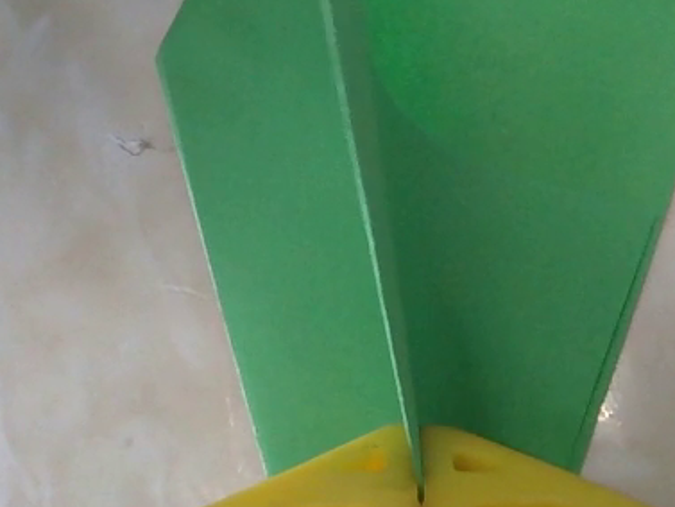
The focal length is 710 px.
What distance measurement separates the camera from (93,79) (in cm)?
14.8

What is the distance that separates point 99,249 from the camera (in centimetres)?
13.5

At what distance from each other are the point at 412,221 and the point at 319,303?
0.065ft

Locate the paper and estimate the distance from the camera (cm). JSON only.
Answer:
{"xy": [520, 83], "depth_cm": 10.7}

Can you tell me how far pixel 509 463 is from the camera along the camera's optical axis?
0.260ft

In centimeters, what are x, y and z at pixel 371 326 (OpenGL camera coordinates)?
(0.5, -1.1, -11.0)

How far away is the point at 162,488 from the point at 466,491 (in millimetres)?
61

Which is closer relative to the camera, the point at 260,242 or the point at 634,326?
the point at 634,326

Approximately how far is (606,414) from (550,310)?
1.6cm

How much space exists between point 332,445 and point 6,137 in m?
0.098

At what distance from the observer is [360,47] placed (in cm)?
12.1

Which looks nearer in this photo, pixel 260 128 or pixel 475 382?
pixel 475 382

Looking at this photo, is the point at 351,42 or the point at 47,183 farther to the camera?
the point at 47,183

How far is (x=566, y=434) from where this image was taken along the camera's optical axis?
9.3 centimetres

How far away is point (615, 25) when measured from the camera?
4.03 inches

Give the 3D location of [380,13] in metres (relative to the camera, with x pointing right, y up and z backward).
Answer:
(0.008, 0.042, -0.120)

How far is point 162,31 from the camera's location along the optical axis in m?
0.143

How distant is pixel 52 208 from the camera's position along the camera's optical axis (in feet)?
0.469
